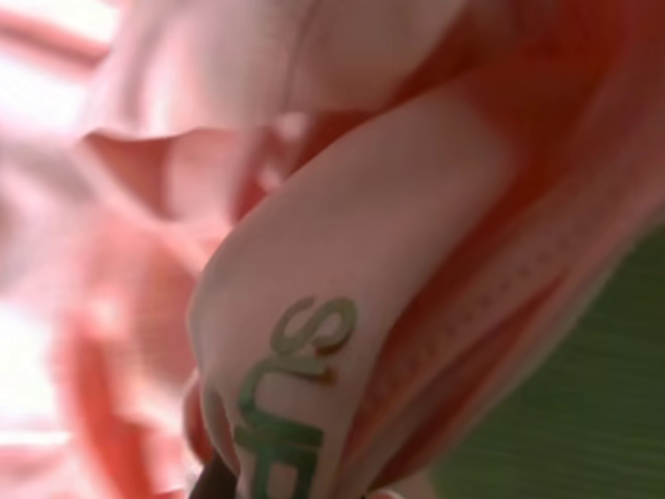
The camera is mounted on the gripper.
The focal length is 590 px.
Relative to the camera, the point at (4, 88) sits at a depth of 144 millimeters.
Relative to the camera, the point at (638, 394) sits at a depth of 184 millimeters.
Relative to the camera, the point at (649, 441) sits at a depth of 192 millimeters.
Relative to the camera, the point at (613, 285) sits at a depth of 168 millimeters.
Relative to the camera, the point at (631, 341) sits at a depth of 176 millimeters.
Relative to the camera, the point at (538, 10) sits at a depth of 139 millimeters.
